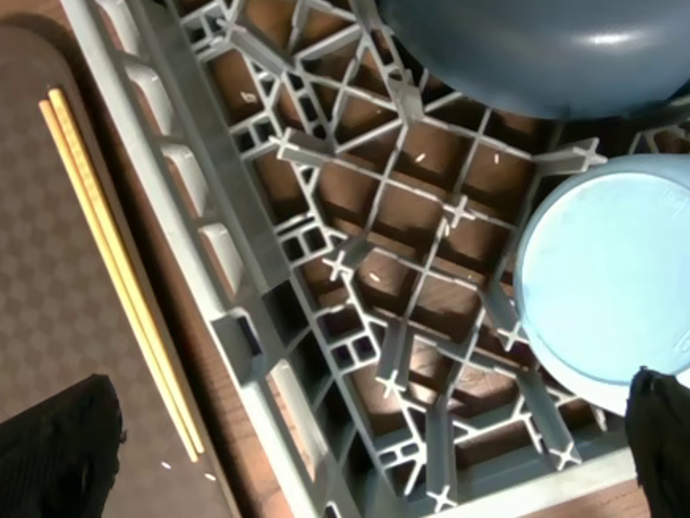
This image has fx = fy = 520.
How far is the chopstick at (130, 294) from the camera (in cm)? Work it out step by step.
True size ~ 24.1 cm
Endpoints: (49, 96), (197, 456)
Apparent size = sqrt((197 - 49)**2 + (456 - 96)**2) = 389 px
Distance = focal length * true size / apparent size = 520 * 24.1 / 389 = 32.2 cm
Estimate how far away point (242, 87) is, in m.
0.297
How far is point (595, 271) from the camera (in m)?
0.206
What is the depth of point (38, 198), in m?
0.323
